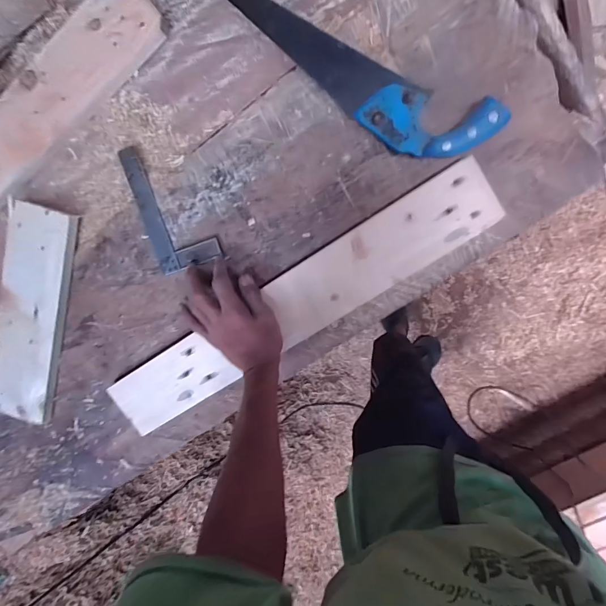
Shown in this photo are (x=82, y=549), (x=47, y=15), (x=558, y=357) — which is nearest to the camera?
(x=47, y=15)

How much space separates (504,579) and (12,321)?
27.26 inches

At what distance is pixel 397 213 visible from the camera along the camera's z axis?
18.60 inches

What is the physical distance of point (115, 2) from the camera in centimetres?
46.3

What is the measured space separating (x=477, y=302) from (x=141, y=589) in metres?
1.18

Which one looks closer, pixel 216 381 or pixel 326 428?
pixel 216 381

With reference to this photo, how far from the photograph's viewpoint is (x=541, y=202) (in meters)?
0.48

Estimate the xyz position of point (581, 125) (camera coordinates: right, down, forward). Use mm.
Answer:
(386, -246, 489)

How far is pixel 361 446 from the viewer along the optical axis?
24.05 inches

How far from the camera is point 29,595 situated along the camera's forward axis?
0.67 metres

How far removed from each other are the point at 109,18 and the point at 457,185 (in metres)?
0.51

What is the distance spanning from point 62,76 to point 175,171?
19.6cm

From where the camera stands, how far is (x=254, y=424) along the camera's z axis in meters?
0.43

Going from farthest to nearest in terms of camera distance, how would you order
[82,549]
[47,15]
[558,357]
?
[558,357] > [82,549] > [47,15]

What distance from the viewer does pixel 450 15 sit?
42.9cm

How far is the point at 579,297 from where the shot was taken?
1.13m

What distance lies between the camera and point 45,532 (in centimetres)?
63.8

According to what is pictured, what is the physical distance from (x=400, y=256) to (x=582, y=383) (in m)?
1.13

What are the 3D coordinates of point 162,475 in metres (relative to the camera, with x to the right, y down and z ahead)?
(-0.355, 0.434, 0.890)

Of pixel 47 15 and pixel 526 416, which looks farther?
pixel 526 416

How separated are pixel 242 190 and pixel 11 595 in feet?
2.81

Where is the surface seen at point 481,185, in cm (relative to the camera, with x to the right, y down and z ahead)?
(23.1, -15.2, 45.8)
